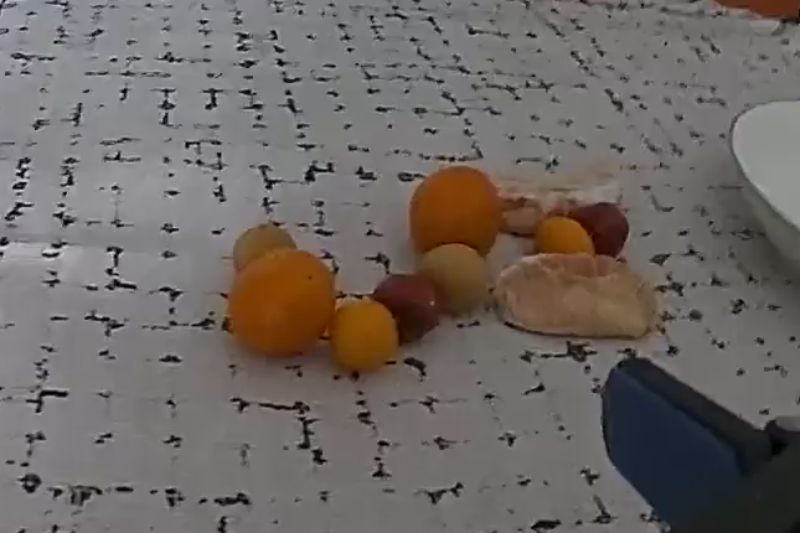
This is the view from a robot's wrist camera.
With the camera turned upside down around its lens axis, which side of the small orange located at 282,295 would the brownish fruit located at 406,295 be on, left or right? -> left
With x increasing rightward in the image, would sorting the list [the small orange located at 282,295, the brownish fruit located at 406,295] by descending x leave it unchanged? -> no
